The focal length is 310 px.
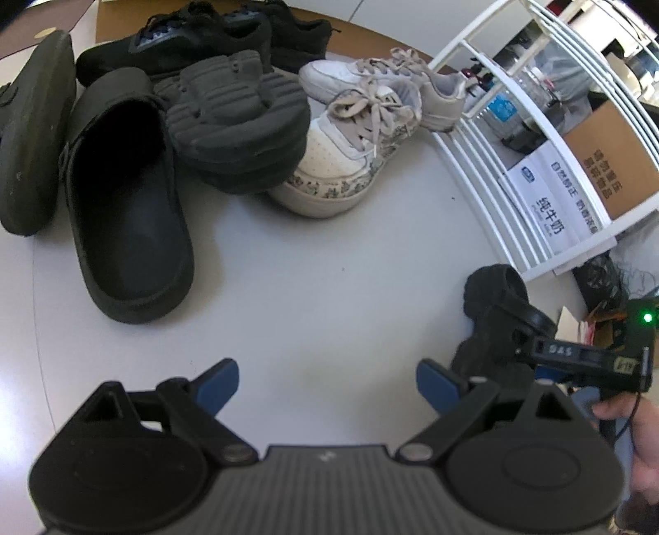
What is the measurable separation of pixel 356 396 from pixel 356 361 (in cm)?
3.2

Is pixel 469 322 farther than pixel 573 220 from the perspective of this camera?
No

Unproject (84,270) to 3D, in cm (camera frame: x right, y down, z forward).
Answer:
(-18.5, -0.9, 17.3)

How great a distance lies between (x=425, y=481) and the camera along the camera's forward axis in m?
0.046

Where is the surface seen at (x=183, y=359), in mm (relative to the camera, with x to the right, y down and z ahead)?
(-115, 58, 210)

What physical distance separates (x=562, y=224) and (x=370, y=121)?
0.546 metres

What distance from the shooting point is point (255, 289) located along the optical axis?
0.261m

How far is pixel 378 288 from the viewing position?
324 mm

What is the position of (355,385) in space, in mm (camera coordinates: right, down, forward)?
(19, 93, 267)

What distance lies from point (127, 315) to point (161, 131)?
0.510 ft

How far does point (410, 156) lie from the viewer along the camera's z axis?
1.540 ft

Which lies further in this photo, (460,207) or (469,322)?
(460,207)

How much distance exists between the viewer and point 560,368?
0.715ft

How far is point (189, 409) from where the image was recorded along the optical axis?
6.9 cm

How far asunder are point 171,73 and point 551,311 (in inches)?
30.50

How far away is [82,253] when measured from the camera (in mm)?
172

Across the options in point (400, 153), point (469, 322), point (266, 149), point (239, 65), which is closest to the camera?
point (266, 149)

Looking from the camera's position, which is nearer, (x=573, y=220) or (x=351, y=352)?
(x=351, y=352)

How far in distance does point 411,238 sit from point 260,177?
239mm

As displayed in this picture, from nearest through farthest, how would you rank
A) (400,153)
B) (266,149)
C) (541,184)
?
(266,149) → (400,153) → (541,184)

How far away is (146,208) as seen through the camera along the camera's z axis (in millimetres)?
214

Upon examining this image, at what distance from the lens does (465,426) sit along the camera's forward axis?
0.063m

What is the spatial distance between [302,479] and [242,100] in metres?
0.210
